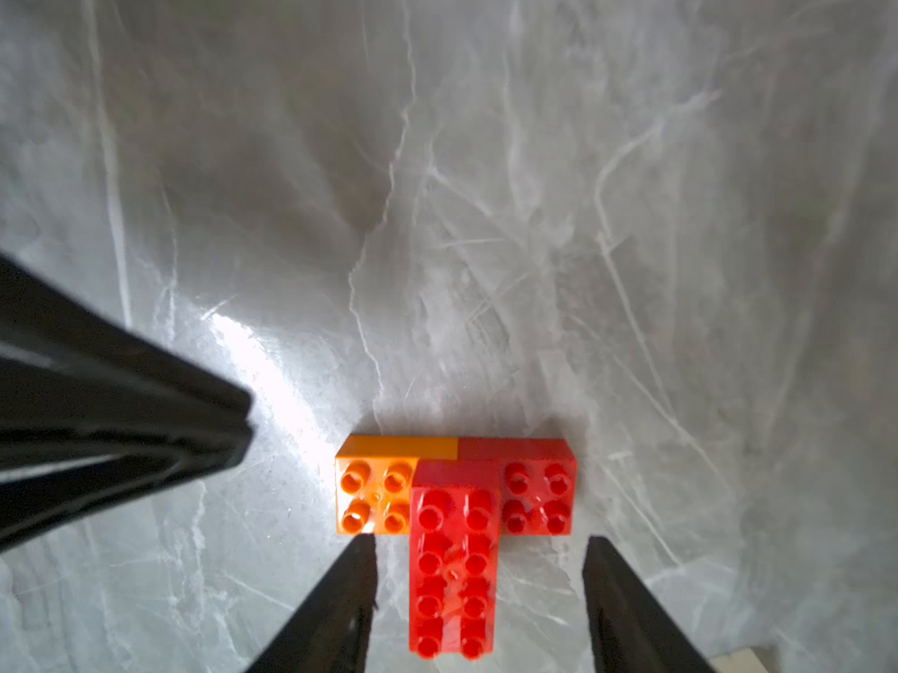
**how far forward must the claw go to be level with the orange brick seen at (375, 462)
Reply in plain English.**
In the pointing direction, the distance still to close between the jaws and the orange brick seen at (375, 462) is 5.3 cm.

**For alignment with the orange brick seen at (375, 462), would you move the gripper left or right? Reply in plain English.**
To center on the orange brick seen at (375, 462), the arm must translate left.

